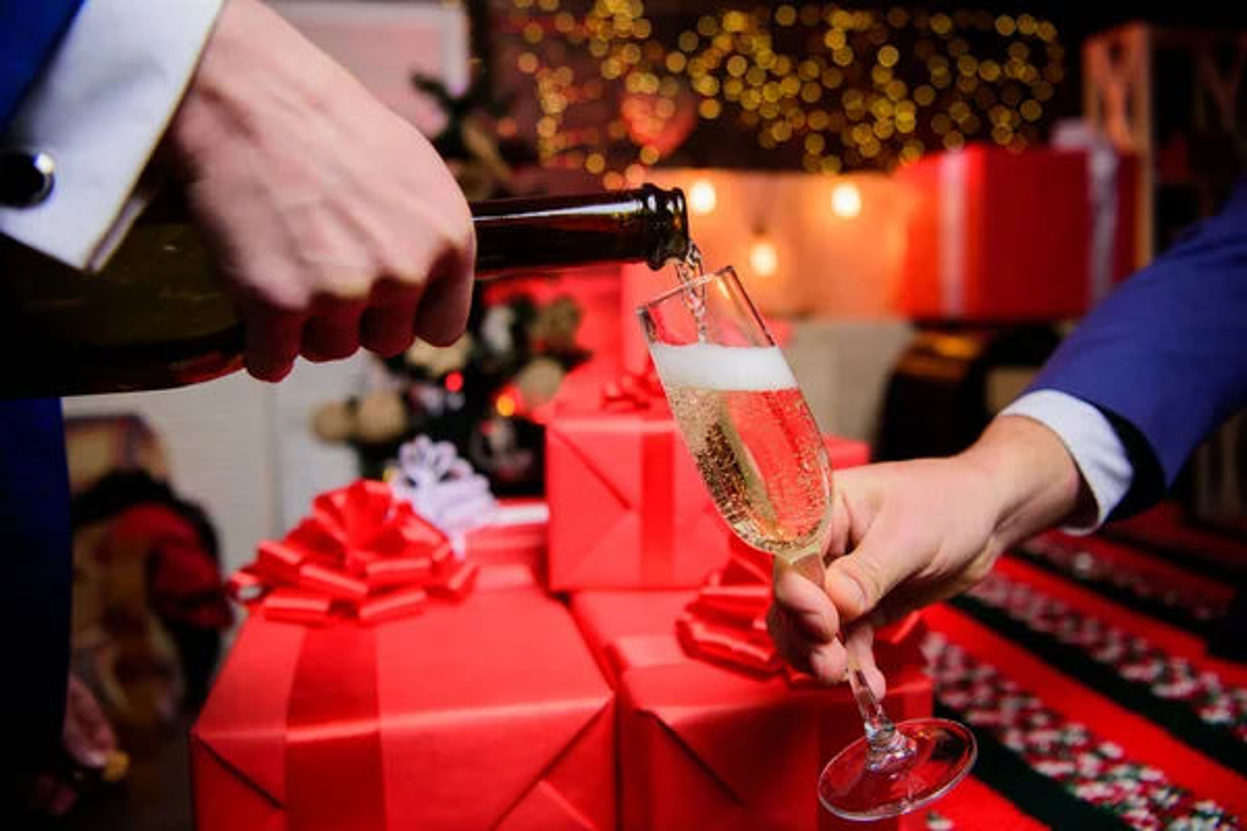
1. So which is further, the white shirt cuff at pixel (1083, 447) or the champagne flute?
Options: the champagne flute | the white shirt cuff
the white shirt cuff
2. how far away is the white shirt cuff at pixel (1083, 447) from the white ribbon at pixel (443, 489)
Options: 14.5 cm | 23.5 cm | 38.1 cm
38.1 cm
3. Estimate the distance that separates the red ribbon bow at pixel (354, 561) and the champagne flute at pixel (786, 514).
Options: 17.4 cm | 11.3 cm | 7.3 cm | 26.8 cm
26.8 cm
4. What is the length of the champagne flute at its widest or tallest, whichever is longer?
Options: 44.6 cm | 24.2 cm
24.2 cm
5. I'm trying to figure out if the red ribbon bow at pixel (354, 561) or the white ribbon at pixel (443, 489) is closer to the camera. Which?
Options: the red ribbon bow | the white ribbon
the red ribbon bow
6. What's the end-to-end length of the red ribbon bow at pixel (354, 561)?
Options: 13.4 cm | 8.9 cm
13.4 cm
